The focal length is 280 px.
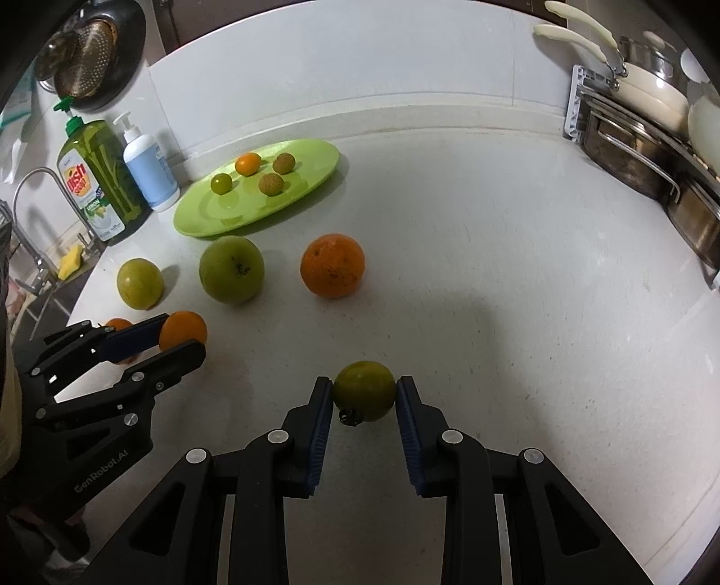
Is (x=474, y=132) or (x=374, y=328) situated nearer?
(x=374, y=328)

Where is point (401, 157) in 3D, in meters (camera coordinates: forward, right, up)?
(0.308, 0.047, 0.191)

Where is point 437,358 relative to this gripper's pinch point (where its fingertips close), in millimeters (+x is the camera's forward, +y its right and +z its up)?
(23, 41, 9)

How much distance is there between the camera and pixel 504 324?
15.9cm

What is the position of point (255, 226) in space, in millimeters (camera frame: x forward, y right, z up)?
(256, -109, 84)

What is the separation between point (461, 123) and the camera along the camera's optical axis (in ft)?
1.197

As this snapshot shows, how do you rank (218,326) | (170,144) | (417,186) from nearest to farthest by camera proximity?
(218,326) < (417,186) < (170,144)

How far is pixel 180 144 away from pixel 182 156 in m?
0.025

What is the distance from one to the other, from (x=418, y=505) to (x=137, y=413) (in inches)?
5.28

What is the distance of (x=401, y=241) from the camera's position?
0.213m

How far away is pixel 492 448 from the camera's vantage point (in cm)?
11.8

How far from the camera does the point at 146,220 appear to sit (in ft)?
1.124

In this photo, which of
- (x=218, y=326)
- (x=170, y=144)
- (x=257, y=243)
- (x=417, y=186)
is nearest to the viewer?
(x=218, y=326)

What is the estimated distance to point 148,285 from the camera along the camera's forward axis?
19.4cm

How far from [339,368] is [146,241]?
35.1cm

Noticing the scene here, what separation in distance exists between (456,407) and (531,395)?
46 mm

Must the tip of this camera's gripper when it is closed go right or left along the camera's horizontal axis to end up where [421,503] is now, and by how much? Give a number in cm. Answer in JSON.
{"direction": "right", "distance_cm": 2.7}

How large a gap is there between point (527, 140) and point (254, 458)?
52.1cm

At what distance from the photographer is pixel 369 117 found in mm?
355

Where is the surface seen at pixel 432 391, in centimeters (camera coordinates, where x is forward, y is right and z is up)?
(14.2, 3.7, -4.4)

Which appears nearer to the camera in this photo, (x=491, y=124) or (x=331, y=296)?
(x=331, y=296)

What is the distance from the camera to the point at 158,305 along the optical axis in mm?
212

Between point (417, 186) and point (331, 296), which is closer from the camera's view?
point (331, 296)

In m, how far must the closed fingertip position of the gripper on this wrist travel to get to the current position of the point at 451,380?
0.049

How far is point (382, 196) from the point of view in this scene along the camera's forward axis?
0.256 metres

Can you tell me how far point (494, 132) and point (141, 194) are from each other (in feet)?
1.973

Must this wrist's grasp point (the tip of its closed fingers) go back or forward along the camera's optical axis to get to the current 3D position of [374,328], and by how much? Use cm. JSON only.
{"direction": "forward", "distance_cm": 4.0}
